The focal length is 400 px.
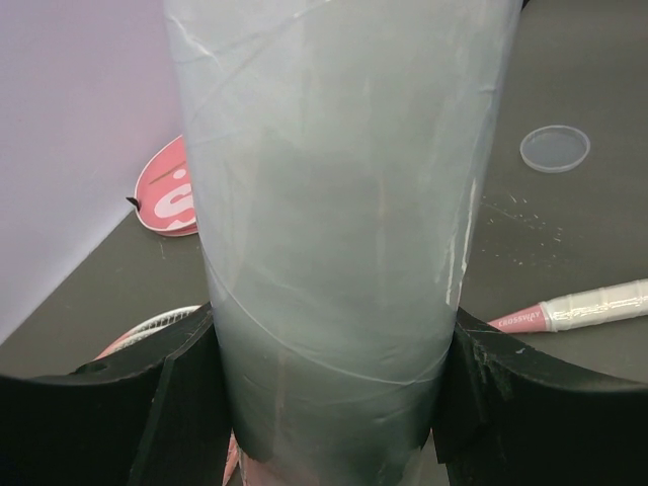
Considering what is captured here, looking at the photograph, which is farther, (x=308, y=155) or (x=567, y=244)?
(x=567, y=244)

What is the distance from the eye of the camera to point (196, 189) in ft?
0.256

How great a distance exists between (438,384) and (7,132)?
0.653 metres

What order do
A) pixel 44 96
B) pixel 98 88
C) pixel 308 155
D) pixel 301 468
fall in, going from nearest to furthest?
pixel 308 155 < pixel 301 468 < pixel 44 96 < pixel 98 88

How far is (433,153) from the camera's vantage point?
67 millimetres

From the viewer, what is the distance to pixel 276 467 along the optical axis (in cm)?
9.8

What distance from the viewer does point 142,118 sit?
0.654 m

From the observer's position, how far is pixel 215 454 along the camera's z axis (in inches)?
4.19

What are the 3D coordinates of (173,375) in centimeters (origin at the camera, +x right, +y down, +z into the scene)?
(-3.1, 2.6, 7.9)

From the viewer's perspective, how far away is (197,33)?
64 millimetres

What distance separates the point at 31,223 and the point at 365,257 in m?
0.677

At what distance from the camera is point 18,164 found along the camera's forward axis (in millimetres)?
545

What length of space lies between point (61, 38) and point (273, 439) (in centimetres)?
65.7

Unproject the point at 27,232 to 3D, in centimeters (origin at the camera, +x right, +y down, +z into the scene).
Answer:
(-44.6, -1.7, 57.9)

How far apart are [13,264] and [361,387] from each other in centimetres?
68.5

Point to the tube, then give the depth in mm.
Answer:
(335, 203), 67 mm

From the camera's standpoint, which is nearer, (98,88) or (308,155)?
(308,155)

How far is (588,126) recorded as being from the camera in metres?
0.430
